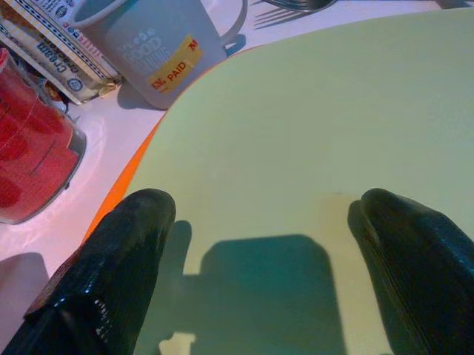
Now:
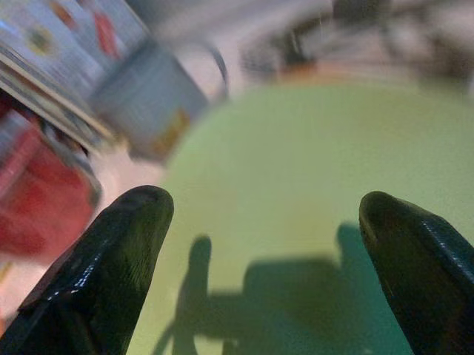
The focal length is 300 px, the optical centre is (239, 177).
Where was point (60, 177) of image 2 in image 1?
[38, 117]
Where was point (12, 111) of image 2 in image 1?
out of view
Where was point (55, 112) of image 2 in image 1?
[28, 45]
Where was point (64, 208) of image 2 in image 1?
[43, 154]
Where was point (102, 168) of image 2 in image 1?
[85, 116]
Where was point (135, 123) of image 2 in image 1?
[136, 47]
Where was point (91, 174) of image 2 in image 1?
[73, 121]
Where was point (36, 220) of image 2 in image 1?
[9, 165]
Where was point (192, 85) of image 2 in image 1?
[203, 8]
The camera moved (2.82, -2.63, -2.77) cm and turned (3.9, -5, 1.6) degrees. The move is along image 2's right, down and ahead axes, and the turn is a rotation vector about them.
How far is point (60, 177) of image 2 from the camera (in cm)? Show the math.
Match in image 1: (38, 117)
Lens distortion: small
With the camera's turn undone = (38, 117) rotated by (-3.9, 5, -1.6) degrees = (75, 145)
Disparity in y = 145 - 177 = -32 px
Pixels from centre = 145 - 177 = -32 px
Depth = (focal length * move down - pixels from centre * move ahead) / disparity = (300 * (-2.63) - (-32) * (-2.77)) / (-32) = (-789 - 88.64) / (-32) = -877.64 / (-32) = 27.4 cm
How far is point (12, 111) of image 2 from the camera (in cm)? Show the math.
Match in image 1: out of view, so can't triangulate
Estimated depth ≈ 31.5 cm
